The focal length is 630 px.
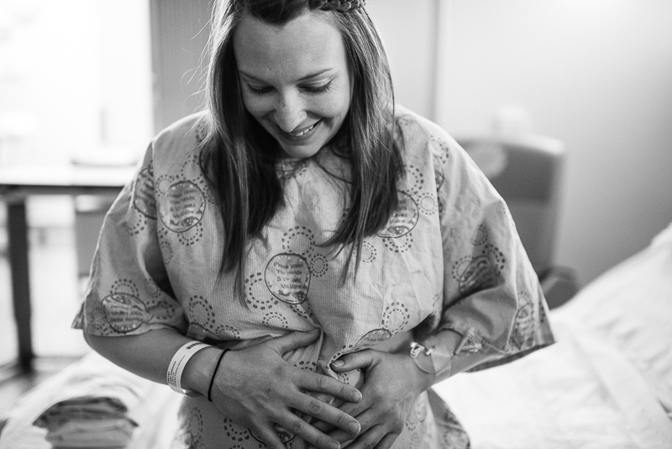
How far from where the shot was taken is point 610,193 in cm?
251

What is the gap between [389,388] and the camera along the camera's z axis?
0.92 m

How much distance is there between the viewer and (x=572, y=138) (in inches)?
99.7

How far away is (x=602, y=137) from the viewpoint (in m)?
2.50

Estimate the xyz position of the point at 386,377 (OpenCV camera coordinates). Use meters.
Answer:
(0.08, 0.23, 0.92)

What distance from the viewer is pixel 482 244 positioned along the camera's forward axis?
3.17 ft

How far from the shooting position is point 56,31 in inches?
123

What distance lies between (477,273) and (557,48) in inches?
69.6

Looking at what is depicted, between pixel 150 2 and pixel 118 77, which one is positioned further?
pixel 118 77

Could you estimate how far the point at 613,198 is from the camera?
251cm

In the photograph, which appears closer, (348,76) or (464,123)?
(348,76)

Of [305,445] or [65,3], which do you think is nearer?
[305,445]

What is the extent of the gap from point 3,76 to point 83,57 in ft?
1.42

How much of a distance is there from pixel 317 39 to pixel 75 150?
1.87m

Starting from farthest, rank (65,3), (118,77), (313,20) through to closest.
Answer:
(65,3) > (118,77) > (313,20)

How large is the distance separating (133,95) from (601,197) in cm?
185

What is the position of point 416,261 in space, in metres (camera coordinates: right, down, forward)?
(0.12, 0.05, 0.93)

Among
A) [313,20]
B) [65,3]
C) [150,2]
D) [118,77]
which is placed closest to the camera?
[313,20]

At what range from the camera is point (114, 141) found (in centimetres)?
237

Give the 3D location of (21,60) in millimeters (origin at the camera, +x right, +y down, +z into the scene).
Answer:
(-1749, -908, 3477)

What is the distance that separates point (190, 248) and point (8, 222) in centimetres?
194

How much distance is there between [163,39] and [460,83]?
5.01ft

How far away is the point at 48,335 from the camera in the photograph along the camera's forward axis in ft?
9.95
